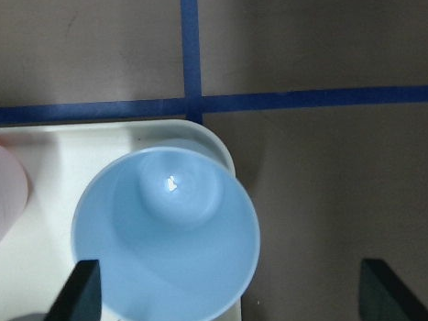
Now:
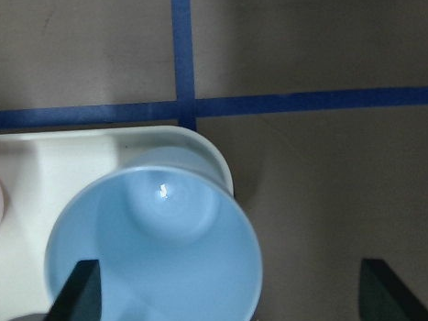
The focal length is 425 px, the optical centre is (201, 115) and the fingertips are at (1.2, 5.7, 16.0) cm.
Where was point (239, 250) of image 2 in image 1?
[240, 231]
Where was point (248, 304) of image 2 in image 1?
[247, 275]
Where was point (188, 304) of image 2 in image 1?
[193, 279]
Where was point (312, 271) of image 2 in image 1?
[309, 257]
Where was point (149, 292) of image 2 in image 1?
[159, 268]
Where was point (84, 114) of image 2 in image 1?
[102, 109]
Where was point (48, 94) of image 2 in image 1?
[69, 91]
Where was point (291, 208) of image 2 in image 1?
[289, 197]
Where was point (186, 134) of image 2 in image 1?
[193, 127]
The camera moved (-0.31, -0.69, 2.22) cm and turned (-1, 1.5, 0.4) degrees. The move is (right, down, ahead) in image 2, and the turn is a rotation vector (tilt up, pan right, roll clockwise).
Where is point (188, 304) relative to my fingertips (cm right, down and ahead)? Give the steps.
Match in image 1: (193, 279)
Lens distortion: small
Without the rotation = (193, 279) rotated by (1, -1.5, -0.4) degrees = (183, 271)
Shift in y = 271 - 304 = -33 px
Pixels from centre = 271 - 115 = 156 px
Depth = (focal length · move down - pixels from centre · move ahead) / shift = (425 · (-0.69) - 156 · 2.22) / (-33) = (-293.25 - 346.32) / (-33) = -639.57 / (-33) = 19.4 cm
Right of the camera = (x - centre x) · depth / focal length = (188 - 201) · 19.4 / 425 = -0.6 cm
Down from the camera = (y - centre y) · depth / focal length = (304 - 115) · 19.4 / 425 = 8.6 cm
Offset = (right, down, depth) - fingertips = (-0.6, 8.6, 19.4) - (1.2, 5.7, 16.0) = (-1.8, 2.9, 3.4) cm
Between the fingers? no
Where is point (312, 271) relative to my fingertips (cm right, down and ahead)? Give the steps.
Match in image 1: (309, 257)
Lens distortion: small
Without the rotation = (309, 257) rotated by (1, -1.5, -0.4) degrees = (298, 247)
Shift in y = 247 - 271 = -24 px
Pixels from centre = 247 - 115 = 132 px
Depth = (focal length · move down - pixels from centre · move ahead) / shift = (425 · (-0.69) - 132 · 2.22) / (-24) = (-293.25 - 293.04) / (-24) = -586.29 / (-24) = 24.4 cm
Right of the camera = (x - centre x) · depth / focal length = (312 - 201) · 24.4 / 425 = 6.4 cm
Down from the camera = (y - centre y) · depth / focal length = (271 - 115) · 24.4 / 425 = 9.0 cm
Offset = (right, down, depth) - fingertips = (6.4, 9.0, 24.4) - (1.2, 5.7, 16.0) = (5.2, 3.3, 8.4) cm
Between the fingers? no
